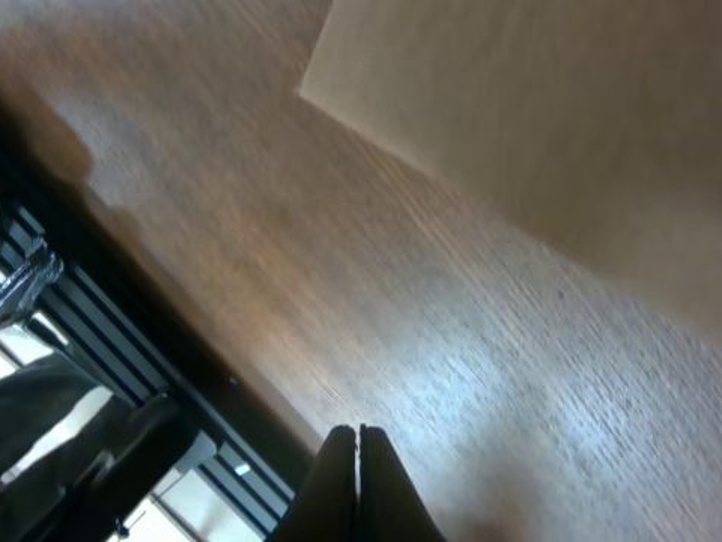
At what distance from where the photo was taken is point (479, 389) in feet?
0.706

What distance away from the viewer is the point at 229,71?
0.631ft

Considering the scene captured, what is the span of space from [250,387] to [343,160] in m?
0.146

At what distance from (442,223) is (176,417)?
0.621 feet

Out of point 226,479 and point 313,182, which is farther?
point 226,479

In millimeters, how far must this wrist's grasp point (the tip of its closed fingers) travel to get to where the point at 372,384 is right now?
143

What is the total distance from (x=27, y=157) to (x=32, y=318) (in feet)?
0.322

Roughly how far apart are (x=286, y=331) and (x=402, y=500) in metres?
0.183

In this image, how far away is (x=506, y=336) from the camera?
0.653ft

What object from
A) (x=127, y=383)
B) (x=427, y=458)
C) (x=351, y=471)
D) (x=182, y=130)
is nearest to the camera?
(x=351, y=471)

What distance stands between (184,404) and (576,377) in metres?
0.204

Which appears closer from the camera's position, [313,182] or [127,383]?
[313,182]

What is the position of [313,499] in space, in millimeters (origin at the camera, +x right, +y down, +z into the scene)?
(-6, 31, 65)

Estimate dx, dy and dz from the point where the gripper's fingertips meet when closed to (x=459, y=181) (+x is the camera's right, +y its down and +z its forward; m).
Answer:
(0.035, -0.066, 0.078)

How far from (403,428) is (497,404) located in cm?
5.1

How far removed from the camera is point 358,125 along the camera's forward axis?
0.180 m

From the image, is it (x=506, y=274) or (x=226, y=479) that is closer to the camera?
(x=506, y=274)

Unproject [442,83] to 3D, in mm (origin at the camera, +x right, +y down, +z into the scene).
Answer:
(27, -63, 163)

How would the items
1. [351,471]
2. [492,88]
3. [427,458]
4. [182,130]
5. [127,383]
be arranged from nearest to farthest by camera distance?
[351,471] → [492,88] → [182,130] → [427,458] → [127,383]

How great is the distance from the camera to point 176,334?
10.64 inches

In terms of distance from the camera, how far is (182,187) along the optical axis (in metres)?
0.227

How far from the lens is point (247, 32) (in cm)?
18.2

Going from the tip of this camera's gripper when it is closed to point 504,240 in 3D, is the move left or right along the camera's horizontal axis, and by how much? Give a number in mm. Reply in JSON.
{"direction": "right", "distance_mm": 54}

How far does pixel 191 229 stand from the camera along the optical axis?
0.776 feet

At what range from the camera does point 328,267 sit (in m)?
0.216

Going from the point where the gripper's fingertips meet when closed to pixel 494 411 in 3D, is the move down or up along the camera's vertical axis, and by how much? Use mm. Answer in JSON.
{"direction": "down", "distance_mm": 28}

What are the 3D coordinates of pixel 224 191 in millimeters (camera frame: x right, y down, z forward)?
(-61, -36, 219)
